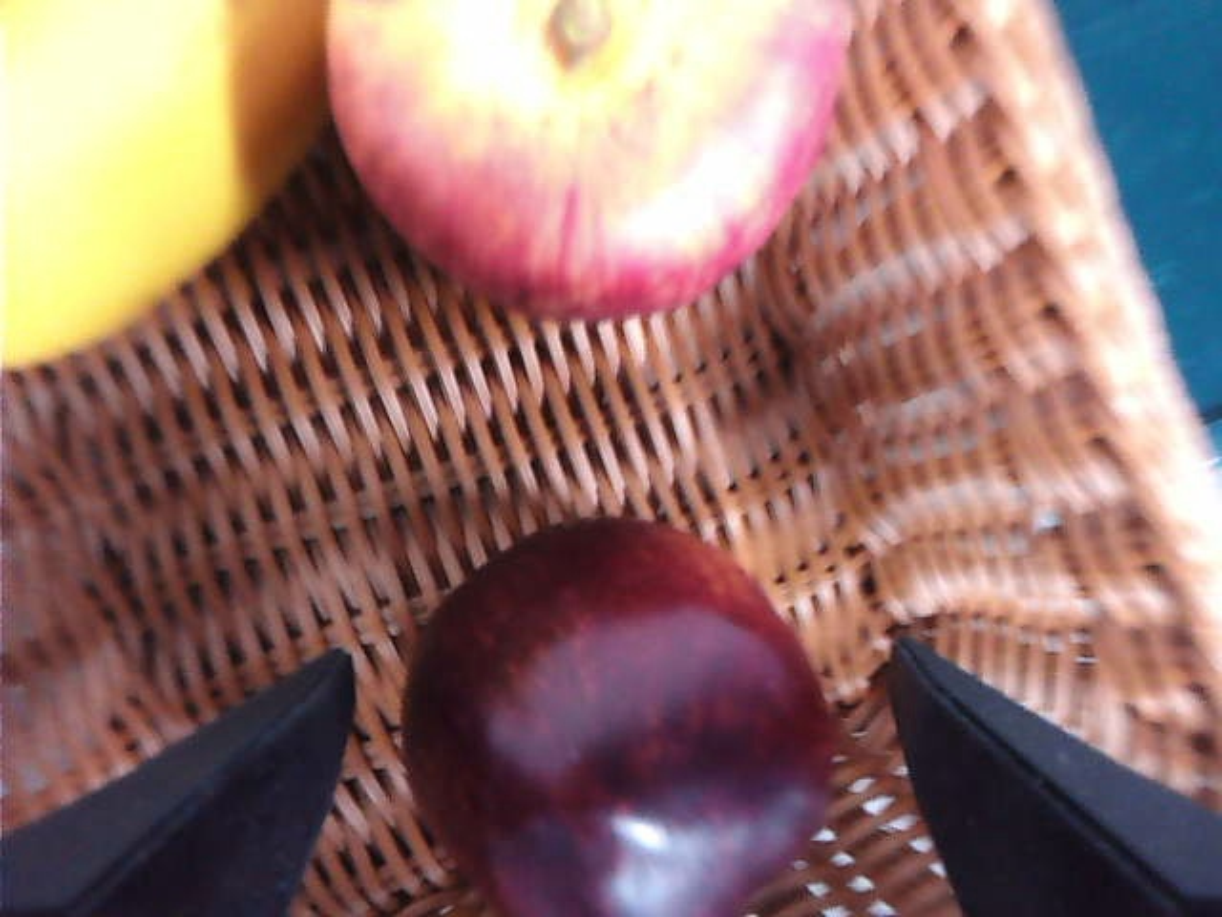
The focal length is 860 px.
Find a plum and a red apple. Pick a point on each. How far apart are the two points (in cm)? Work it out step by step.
Plum: at (621, 719), depth ≈ 10.6 cm
Red apple: at (585, 144), depth ≈ 10.1 cm
Offset in the image plane ≈ 6.9 cm
Depth offset = 10.6 − 10.1 = 0.5 cm
Distance = √(offset in the image plane² + depth offset²) = √(6.9² + 0.5²) = 6.9 cm
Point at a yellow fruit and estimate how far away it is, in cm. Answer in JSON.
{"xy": [115, 165], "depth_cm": 10.6}
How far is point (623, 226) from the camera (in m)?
0.10
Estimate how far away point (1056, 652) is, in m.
0.14
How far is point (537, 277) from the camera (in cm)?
10.8
